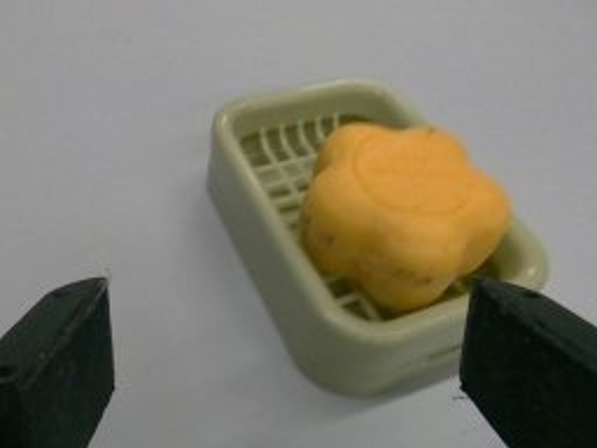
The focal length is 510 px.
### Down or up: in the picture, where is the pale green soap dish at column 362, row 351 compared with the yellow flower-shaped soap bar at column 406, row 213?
down

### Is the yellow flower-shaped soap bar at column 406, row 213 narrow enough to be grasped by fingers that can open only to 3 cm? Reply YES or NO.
NO.

